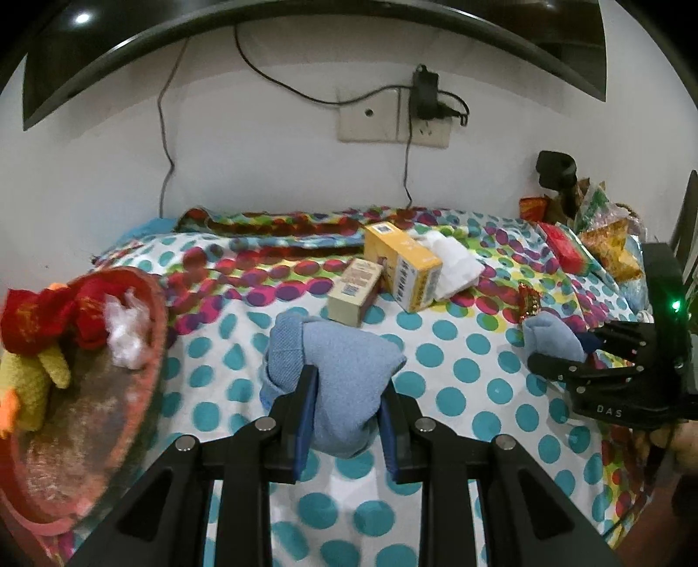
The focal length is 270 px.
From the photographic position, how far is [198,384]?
18.0 centimetres

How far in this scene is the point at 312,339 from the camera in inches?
4.78

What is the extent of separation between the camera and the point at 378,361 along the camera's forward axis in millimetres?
107

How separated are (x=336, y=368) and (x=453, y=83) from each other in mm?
420

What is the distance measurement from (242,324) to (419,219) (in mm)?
304

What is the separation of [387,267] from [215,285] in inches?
7.08

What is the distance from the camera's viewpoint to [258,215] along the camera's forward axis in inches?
13.55

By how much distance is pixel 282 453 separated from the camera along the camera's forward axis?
0.214 ft

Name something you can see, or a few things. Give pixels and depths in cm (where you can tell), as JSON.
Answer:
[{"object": "rolled light blue sock", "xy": [336, 362], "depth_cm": 11.1}, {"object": "yellow knit toy", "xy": [31, 384]}, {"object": "red cloth", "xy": [53, 319]}, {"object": "red basket", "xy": [131, 384], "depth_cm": 17.1}]

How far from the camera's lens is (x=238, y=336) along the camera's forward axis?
20.8 centimetres

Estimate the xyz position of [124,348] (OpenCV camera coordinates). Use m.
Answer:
(-0.190, 0.042, 0.171)

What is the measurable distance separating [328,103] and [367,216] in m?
0.18

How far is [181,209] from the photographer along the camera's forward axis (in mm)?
360

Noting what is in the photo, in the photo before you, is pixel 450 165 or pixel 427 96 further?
pixel 450 165

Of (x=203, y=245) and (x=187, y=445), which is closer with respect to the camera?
(x=187, y=445)

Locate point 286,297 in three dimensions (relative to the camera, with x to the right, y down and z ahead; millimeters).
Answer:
(-56, -3, 261)

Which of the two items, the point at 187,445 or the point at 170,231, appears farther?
the point at 170,231

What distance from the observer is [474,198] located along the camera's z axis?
16.16 inches
